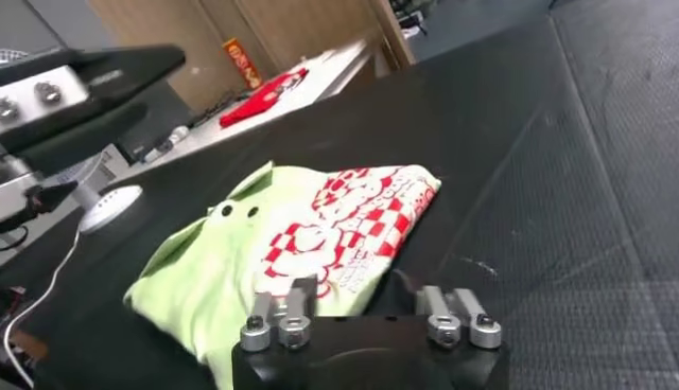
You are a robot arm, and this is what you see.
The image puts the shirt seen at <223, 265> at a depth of 308 millimetres.
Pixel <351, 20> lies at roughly 1402 millimetres from the camera.
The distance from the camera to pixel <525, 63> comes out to 389 millimetres.
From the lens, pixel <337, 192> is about 323 millimetres away.
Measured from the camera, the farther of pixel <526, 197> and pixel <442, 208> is pixel <442, 208>.
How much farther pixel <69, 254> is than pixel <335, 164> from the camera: 384 millimetres.
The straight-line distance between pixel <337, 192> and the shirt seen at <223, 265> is 121 millimetres.
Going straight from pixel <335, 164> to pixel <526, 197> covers 248 millimetres.
